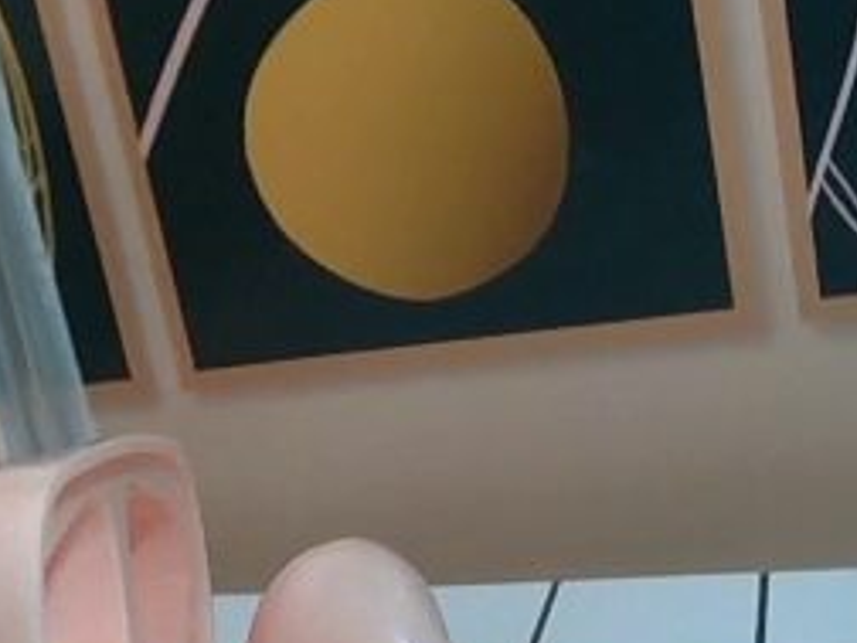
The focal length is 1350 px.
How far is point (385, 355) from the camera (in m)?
0.752
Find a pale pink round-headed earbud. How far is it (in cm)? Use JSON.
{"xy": [351, 631], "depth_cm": 8.3}
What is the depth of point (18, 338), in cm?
80.1
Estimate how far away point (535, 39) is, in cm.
67.4
